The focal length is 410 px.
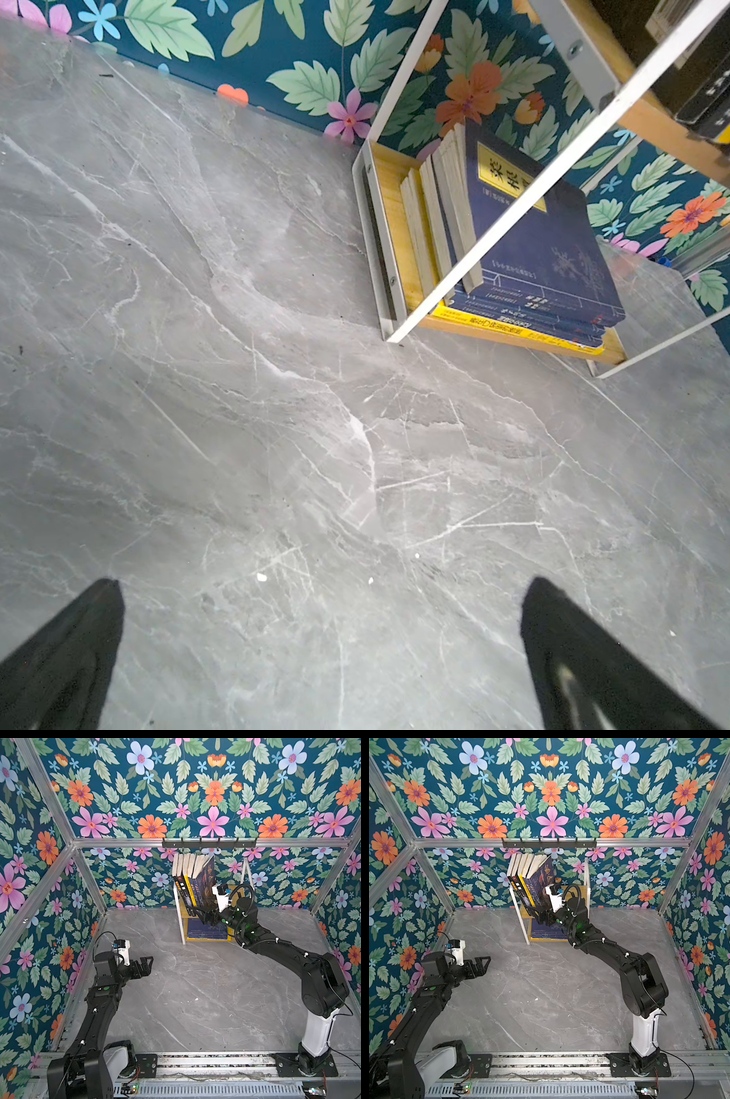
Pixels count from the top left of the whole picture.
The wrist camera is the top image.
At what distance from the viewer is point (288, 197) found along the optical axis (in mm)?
372

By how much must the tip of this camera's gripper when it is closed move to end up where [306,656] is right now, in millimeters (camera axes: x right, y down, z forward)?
(-22, 95, 123)

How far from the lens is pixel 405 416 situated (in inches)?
12.84

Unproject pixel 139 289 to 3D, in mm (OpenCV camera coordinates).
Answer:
(-151, -47, 259)

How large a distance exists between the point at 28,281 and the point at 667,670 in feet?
1.737

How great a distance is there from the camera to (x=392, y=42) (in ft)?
1.383

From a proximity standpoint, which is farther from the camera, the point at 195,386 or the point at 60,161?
the point at 60,161

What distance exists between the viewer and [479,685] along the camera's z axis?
0.852ft

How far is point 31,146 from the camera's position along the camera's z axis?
265 mm

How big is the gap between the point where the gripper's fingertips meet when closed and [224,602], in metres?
0.146

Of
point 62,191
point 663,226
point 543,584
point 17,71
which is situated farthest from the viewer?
point 663,226

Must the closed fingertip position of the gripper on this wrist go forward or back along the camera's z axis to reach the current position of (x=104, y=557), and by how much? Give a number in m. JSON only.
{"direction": "forward", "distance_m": 0.096}

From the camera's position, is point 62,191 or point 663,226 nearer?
point 62,191

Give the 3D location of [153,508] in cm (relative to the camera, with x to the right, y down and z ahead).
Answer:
(-11.4, 7.2, 20.9)

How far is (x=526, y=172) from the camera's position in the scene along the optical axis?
377 millimetres

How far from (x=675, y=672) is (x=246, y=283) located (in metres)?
0.444

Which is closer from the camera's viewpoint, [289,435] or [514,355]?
[289,435]

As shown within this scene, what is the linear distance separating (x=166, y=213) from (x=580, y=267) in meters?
0.354

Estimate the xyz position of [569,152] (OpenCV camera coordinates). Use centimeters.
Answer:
(9.8, -9.7, 21.0)

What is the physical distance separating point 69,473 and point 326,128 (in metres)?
0.428

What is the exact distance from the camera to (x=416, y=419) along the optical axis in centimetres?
32.9

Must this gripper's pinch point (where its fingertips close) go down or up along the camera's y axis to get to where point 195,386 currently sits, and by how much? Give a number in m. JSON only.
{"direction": "up", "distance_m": 0.039}

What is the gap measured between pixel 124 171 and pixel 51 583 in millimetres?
265

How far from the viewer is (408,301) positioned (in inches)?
13.08

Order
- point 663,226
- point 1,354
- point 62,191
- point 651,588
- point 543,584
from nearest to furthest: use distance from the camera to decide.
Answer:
point 543,584
point 1,354
point 62,191
point 651,588
point 663,226

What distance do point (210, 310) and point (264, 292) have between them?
4.6 cm

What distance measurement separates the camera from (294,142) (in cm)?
41.3
